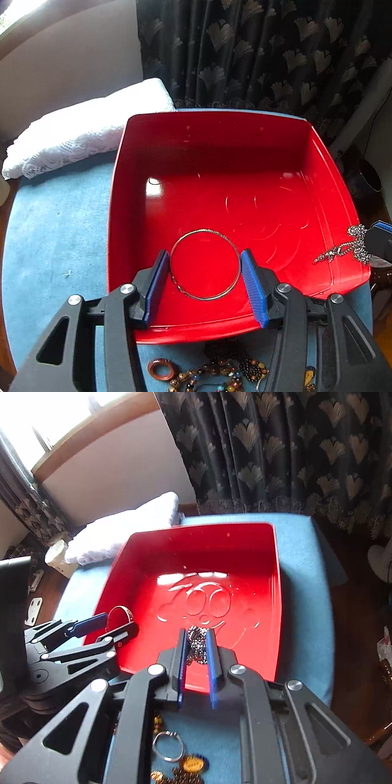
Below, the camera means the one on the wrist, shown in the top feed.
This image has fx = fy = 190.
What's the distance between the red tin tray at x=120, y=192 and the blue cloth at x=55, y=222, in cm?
Looks like 13.1 cm.
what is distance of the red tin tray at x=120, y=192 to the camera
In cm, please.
I'd say 16.9 cm.
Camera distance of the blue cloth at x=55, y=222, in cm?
Maybe 19.9 cm.
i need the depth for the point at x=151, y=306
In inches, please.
It's roughly 3.0 in from the lens.
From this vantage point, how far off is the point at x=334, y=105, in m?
Somewhere near 0.745 m.
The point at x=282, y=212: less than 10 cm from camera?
no
